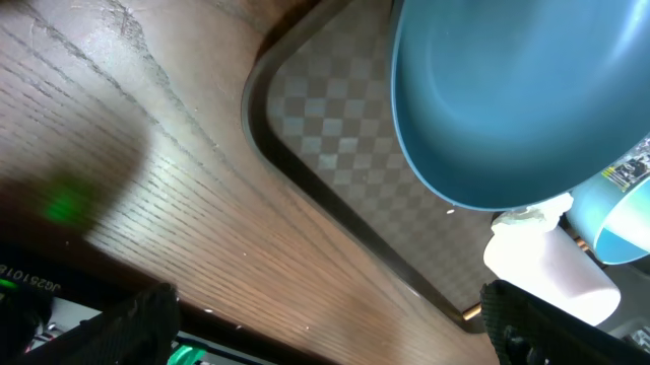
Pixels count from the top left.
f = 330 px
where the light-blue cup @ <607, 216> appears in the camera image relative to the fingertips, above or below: above
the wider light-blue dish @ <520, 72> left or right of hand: right
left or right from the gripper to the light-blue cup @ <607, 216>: right
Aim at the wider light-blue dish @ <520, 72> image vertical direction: up
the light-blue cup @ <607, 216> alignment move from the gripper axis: right: 22.0 cm / down: 6.3 cm
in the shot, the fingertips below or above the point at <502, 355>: above
